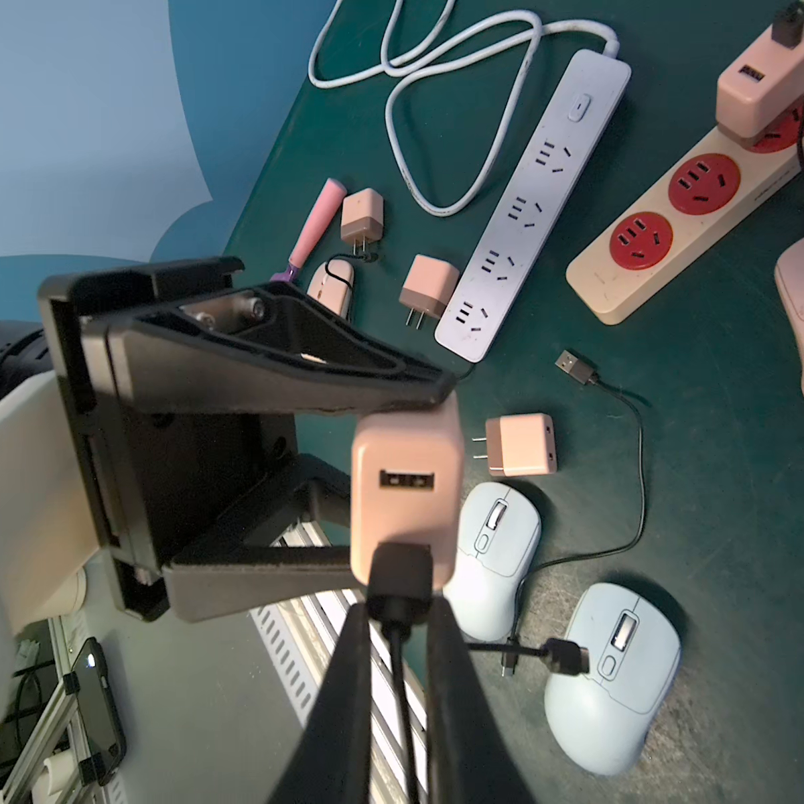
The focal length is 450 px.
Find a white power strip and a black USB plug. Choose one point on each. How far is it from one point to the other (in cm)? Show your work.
White power strip: pixel (532, 208), depth ~ 34.1 cm
Black USB plug: pixel (400, 581), depth ~ 9.1 cm
Difference across the image ~ 19.1 cm
Depth difference = 34.1 - 9.1 = 25.0 cm
Straight-line distance = sqrt(difference across the image**2 + depth difference**2) = sqrt(19.1**2 + 25.0**2) = 31.5 cm
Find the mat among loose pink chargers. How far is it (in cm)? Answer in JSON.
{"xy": [584, 516], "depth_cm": 31.8}
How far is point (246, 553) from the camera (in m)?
0.129
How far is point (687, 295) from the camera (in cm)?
30.2
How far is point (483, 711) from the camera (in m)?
0.062
